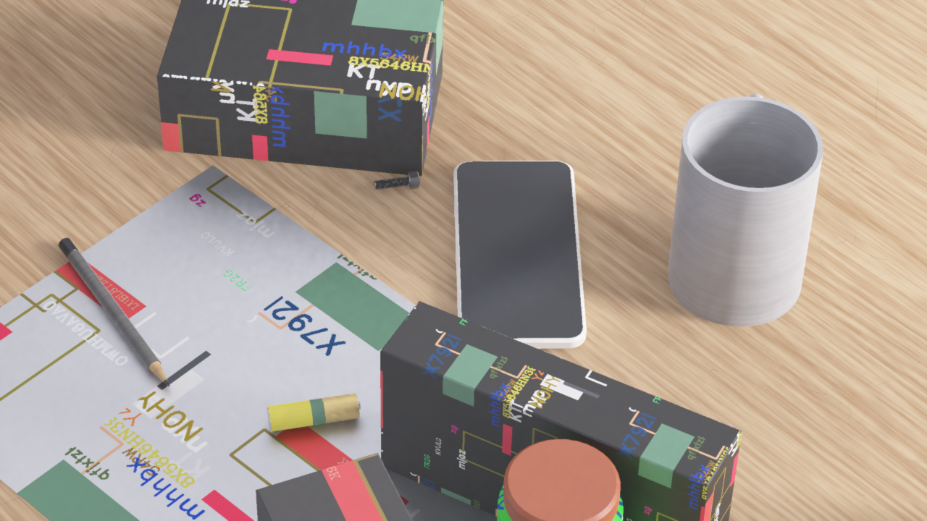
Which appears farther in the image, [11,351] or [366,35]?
[366,35]

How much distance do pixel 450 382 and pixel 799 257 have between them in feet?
0.83

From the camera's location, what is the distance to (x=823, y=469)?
4.550 feet

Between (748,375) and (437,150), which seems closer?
(748,375)

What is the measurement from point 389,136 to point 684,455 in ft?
1.14

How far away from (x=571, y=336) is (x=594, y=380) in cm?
14.2

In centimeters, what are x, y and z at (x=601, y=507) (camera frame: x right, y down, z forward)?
(6.8, 12.2, 124.2)

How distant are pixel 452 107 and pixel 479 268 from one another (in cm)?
15.2

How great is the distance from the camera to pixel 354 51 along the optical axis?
1532mm

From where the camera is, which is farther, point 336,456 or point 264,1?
point 264,1

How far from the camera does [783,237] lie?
1417mm

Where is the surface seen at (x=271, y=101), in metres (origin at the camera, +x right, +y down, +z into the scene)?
(-0.116, -0.096, 1.518)

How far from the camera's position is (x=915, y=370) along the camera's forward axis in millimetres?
1440

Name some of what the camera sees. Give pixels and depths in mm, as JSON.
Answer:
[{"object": "battery", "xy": [313, 412], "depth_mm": 1393}, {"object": "phone", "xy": [519, 251], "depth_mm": 1490}]

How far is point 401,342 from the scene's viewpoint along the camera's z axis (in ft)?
4.33

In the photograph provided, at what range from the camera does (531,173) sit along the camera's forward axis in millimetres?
1538

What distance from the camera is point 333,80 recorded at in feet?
4.96

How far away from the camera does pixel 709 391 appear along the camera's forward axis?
1427 mm
